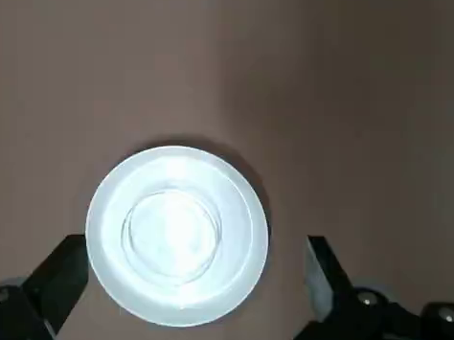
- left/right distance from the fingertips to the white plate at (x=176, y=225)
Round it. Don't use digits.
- Left four centimetres.
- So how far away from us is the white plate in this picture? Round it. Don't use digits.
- Thirty-nine centimetres.
